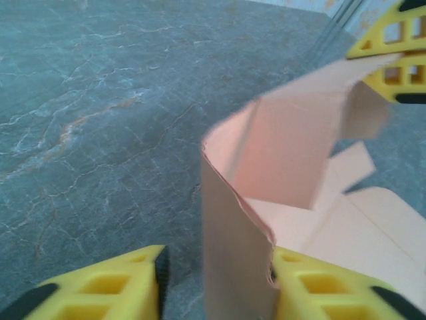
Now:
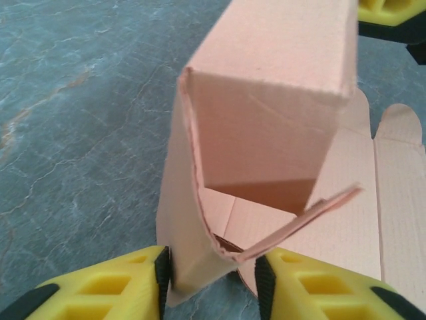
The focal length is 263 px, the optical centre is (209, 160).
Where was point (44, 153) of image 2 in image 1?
[91, 154]
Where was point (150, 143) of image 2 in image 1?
[174, 166]
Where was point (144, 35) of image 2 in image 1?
[185, 77]
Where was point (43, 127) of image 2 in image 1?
[93, 134]
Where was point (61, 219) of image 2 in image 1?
[94, 211]
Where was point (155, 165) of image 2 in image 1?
[175, 185]
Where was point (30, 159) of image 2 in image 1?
[78, 157]
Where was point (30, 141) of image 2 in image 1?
[81, 143]
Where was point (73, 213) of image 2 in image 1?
[104, 208]
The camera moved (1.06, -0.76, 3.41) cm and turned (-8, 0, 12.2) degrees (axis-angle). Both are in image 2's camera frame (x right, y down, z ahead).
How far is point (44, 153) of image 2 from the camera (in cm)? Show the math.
Match in image 1: (91, 154)
Lens distortion: small
Without the rotation = (91, 154) rotated by (8, 0, -12.2) degrees = (88, 143)
Parallax in x = 88 − 44 = 44 px
Pixels from centre = 88 − 209 = -121 px
Depth = (focal length × move right − pixels from centre × move ahead) / parallax = (263 × 1.06 − (-121) × 3.41) / 44 = (278.78 − (-412.61)) / 44 = 691.39 / 44 = 15.7 cm
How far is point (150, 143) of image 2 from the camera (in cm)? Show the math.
Match in image 1: (174, 166)
Lens distortion: small
Without the rotation = (174, 166) rotated by (8, 0, -12.2) degrees = (172, 137)
Parallax in x = 172 − 150 = 22 px
Pixels from centre = 172 − 209 = -37 px
Depth = (focal length × move right − pixels from centre × move ahead) / parallax = (263 × 1.06 − (-37) × 3.41) / 22 = (278.78 − (-126.17)) / 22 = 404.95 / 22 = 18.4 cm
